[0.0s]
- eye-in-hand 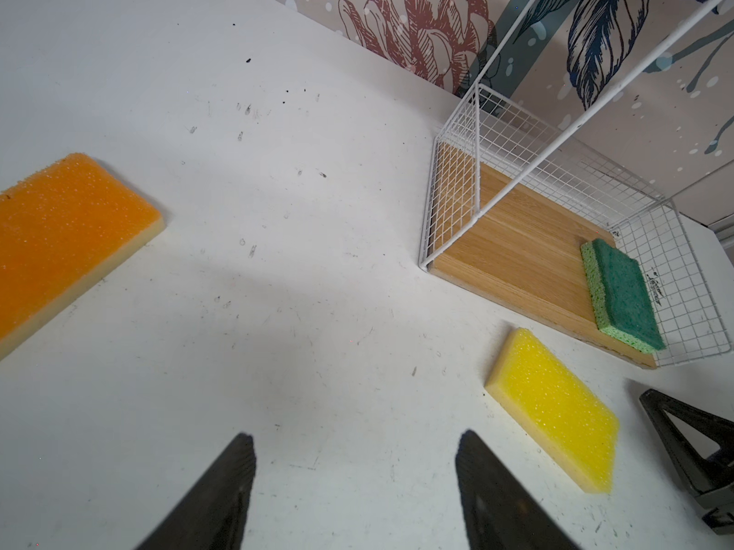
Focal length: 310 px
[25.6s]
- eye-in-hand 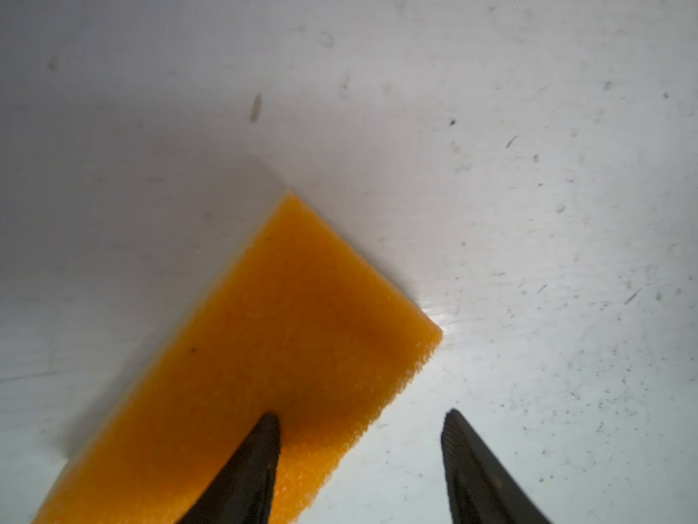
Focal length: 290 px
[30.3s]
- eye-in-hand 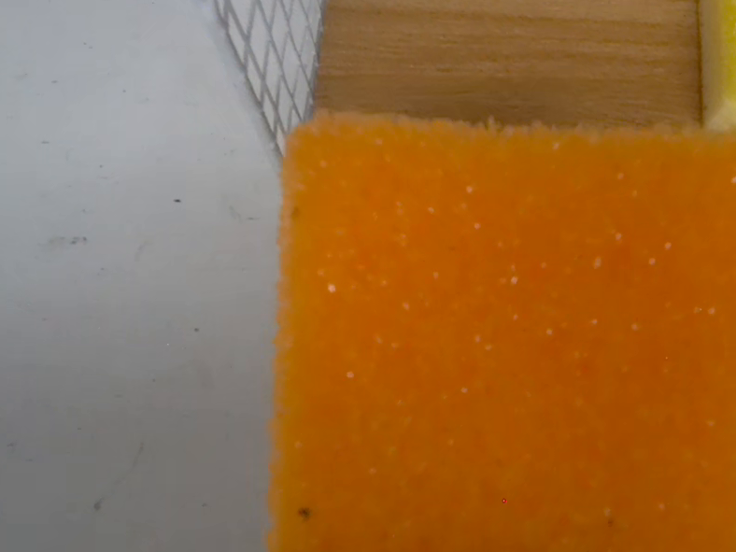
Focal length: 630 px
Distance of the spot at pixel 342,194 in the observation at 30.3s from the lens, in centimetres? 8.5 cm
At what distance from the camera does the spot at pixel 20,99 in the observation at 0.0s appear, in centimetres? 22.0 cm
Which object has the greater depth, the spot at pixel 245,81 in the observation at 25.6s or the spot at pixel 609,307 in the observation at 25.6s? the spot at pixel 609,307 in the observation at 25.6s
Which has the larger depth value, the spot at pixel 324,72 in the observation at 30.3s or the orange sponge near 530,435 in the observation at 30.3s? the spot at pixel 324,72 in the observation at 30.3s
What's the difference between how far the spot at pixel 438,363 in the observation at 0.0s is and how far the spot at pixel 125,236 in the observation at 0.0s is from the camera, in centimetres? 7.4 cm
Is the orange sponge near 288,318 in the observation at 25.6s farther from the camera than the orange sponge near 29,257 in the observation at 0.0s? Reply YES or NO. NO
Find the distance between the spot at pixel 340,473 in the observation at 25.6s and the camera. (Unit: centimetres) 13.0 cm
